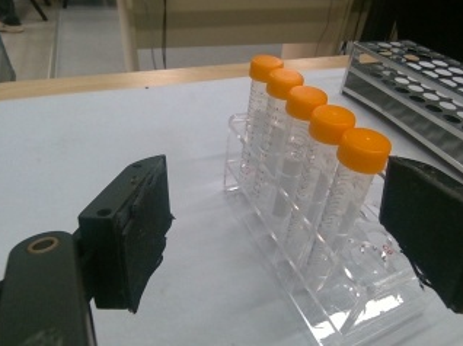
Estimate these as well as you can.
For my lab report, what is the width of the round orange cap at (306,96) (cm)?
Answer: About 1.6 centimeters.
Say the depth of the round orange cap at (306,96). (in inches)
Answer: About 6.4 inches.
